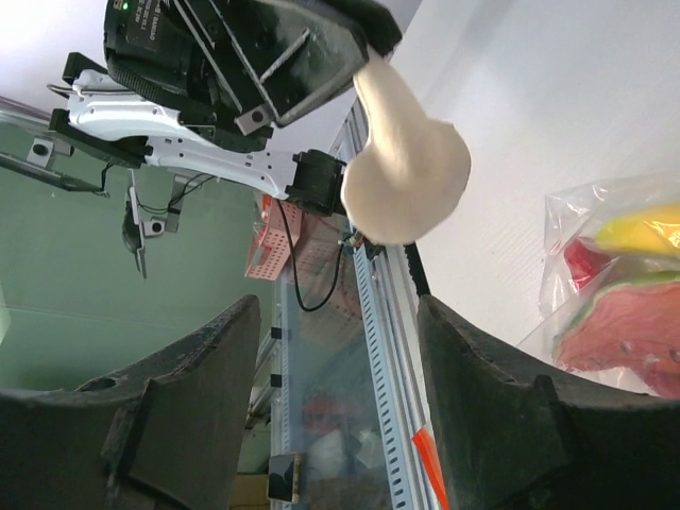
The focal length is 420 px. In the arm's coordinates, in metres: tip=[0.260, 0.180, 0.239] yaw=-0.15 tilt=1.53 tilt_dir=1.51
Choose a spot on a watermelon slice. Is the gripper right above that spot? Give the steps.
Watermelon slice: at (627, 326)
Spot straight below the gripper: (670, 368)
Offset right in the picture ≈ -0.007 m
Offset up in the picture ≈ 0.024 m
Picture right, in the arm's axes = (cos(yaw), sin(yaw)) = (cos(-0.15), sin(-0.15)) = (0.989, -0.149)
Picture up, in the arm's axes = (-sin(yaw), cos(yaw)) = (0.149, 0.989)
Move = offset right × picture right + offset up × picture up = -0.007 × (0.989, -0.149) + 0.024 × (0.149, 0.989) = (-0.003, 0.025) m
Target = tip + move = (0.260, 0.180) + (-0.003, 0.025) = (0.257, 0.205) m
Distance to move = √((-0.003)² + 0.025²) = 0.025 m
Lined up (within 0.02 m)? 0.025 ≥ 0.02, so no
